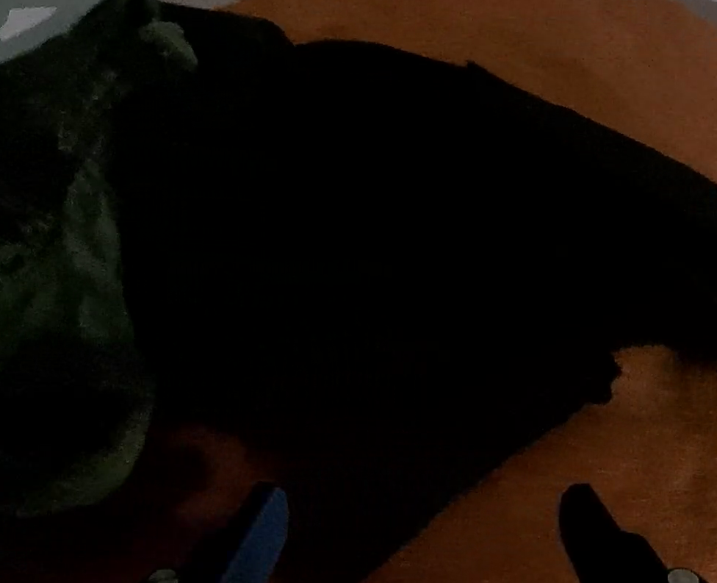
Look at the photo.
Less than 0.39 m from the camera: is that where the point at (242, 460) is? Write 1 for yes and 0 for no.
1
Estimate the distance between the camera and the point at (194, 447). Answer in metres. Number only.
0.197
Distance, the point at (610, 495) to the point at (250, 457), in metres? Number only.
0.180
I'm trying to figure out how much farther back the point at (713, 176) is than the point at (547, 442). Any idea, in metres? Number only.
0.102
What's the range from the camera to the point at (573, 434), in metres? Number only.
0.205
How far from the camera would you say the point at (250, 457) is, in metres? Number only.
0.194
